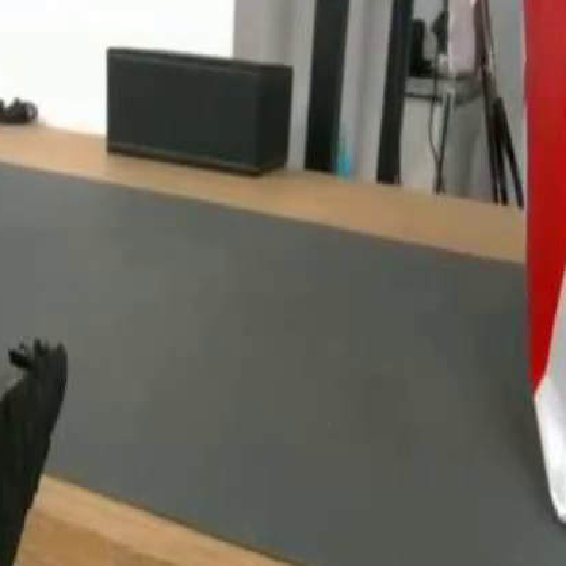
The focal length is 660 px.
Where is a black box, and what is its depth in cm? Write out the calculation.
Location: (214, 113)
Endpoints: (107, 101), (289, 122)
Size in pixels = sqrt((289 - 107)**2 + (122 - 101)**2) = 183 px
True size ~ 22.4 cm
Distance = focal length * true size / size in pixels = 660 * 22.4 / 183 = 80.8 cm
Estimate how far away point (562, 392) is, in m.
0.252
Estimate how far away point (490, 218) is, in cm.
71.5
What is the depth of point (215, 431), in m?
0.311
